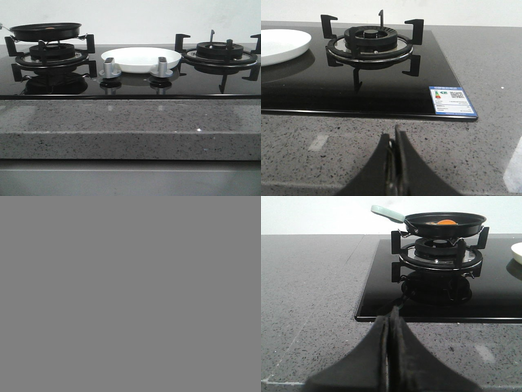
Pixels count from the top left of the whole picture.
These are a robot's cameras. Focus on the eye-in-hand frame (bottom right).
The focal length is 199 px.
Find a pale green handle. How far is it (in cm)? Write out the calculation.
Pixel: (388, 213)
Opposite edges: (371, 208), (404, 220)
Span in pixels = √((404 - 371)² + (220 - 208)²) = 35 px
Real span ≈ 6.2 cm
Depth = focal length · real span / span in pixels = 199 · 6.2 / 35 = 35.3 cm
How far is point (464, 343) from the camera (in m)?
0.212
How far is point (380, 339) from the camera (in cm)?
9.2
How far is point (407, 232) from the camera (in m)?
0.422
